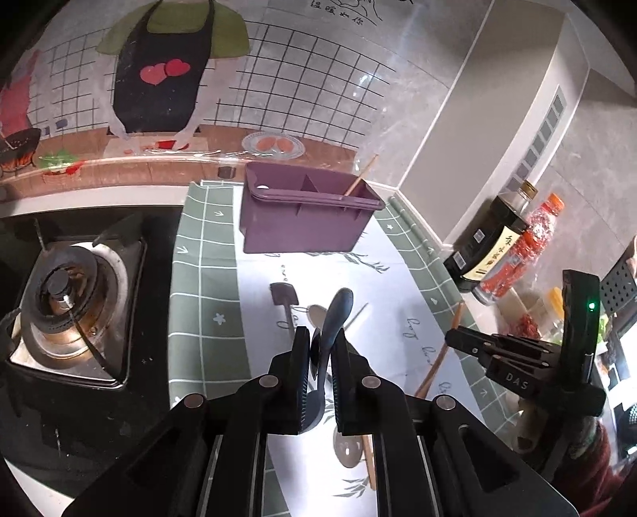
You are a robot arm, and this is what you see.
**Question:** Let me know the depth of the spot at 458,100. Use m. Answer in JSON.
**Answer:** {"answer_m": 0.362}

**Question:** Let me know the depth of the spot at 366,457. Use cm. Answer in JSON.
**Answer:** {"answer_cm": 19.5}

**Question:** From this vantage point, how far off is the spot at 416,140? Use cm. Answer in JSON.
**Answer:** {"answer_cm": 46.7}

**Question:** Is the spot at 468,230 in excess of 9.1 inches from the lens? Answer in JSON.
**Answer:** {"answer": true}

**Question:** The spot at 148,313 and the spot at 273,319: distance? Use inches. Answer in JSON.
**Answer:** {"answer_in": 5.7}

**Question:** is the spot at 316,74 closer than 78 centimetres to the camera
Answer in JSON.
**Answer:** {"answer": true}

